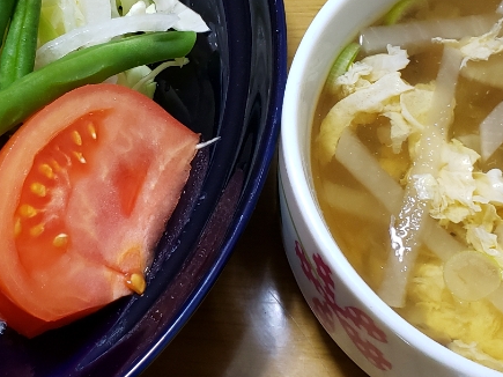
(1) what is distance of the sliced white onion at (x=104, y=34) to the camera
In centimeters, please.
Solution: Somewhere near 27.6cm.
